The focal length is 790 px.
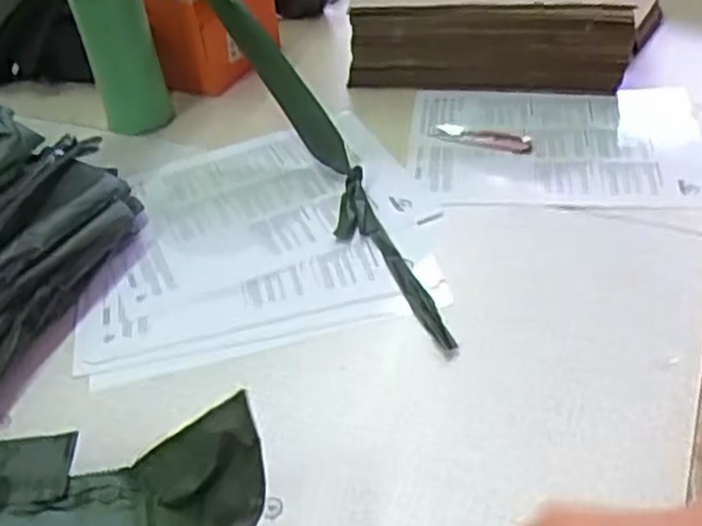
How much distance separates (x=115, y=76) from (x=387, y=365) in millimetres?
449

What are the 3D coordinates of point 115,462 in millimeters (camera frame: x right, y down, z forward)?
(-165, 140, 560)

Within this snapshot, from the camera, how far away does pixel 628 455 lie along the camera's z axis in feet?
1.697

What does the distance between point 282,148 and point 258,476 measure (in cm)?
45.3

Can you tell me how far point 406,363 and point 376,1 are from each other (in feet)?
1.421

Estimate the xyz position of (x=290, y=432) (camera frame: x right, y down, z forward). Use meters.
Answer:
(-0.042, 0.117, 0.548)

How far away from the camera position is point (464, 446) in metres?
0.531

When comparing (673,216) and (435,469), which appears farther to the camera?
(673,216)

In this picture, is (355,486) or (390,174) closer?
(355,486)

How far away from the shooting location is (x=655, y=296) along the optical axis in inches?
24.63

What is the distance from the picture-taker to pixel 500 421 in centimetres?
54.2

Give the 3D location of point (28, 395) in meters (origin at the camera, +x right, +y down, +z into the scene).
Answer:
(-0.242, 0.100, 0.599)

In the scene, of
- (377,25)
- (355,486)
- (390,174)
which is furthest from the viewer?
(377,25)

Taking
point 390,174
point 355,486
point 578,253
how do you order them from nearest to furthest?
point 355,486 < point 578,253 < point 390,174

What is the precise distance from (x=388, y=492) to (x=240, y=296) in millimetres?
221

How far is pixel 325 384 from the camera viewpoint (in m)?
0.582

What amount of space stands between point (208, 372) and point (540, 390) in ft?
0.798

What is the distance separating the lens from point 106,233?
26.15 inches

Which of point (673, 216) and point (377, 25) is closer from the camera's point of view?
point (673, 216)

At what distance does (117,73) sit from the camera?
82.3cm

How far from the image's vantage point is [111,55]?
80.5 cm

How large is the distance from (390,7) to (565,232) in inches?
12.62

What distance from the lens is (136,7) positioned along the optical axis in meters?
0.774
